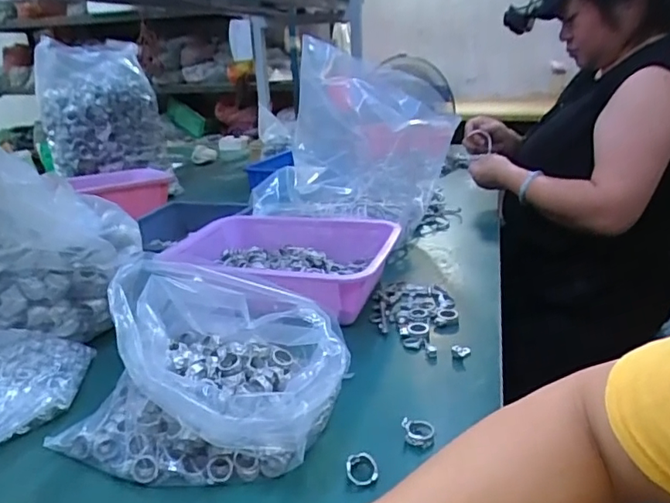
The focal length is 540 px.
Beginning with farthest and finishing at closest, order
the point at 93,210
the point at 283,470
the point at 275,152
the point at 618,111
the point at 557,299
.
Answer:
the point at 275,152 > the point at 557,299 > the point at 618,111 > the point at 93,210 > the point at 283,470

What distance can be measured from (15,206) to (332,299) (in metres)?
0.345

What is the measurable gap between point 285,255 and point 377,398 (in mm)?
318

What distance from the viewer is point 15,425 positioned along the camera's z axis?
502mm

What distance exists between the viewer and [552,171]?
2.954 ft

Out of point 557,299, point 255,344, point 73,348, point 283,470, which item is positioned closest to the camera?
point 283,470

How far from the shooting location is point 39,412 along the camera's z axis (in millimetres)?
516

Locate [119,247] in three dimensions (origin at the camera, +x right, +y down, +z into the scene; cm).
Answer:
(-25.6, -0.5, 64.3)

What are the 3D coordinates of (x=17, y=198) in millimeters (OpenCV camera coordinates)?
(-313, -52, 533)

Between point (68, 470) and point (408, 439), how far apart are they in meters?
0.293

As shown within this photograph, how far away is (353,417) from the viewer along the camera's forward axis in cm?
51.2

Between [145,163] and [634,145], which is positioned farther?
[145,163]

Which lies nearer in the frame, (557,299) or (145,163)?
(557,299)

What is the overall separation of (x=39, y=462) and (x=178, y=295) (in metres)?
0.187

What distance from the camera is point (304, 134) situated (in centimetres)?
102.3

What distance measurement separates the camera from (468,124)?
1.030 m

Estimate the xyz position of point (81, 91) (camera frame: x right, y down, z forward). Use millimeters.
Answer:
(-578, -364, 1232)

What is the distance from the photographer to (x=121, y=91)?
1.255m

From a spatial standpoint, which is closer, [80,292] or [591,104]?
[80,292]

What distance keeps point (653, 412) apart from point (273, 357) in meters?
0.325

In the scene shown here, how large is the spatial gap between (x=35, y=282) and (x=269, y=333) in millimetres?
266

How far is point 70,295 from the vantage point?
606 mm

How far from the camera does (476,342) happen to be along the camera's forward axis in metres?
0.599
